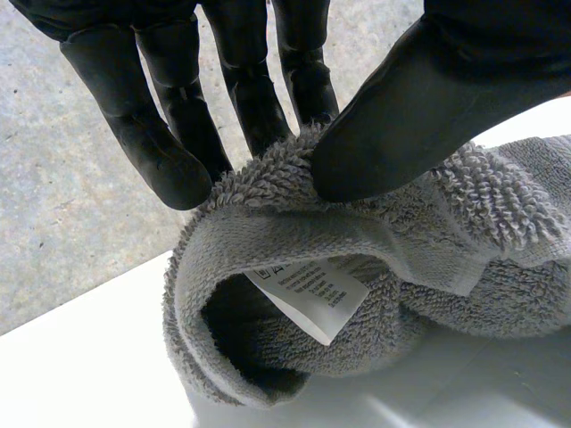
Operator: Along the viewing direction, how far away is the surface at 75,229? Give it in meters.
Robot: Roughly 0.555m
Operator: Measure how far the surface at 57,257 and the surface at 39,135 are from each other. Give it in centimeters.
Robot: Roughly 18.8cm
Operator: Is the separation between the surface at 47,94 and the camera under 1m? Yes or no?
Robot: Yes
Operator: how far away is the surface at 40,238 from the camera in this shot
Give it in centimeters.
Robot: Roughly 53.3cm
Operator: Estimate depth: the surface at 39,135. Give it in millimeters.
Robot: Roughly 523mm
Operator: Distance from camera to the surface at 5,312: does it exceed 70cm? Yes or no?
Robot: No
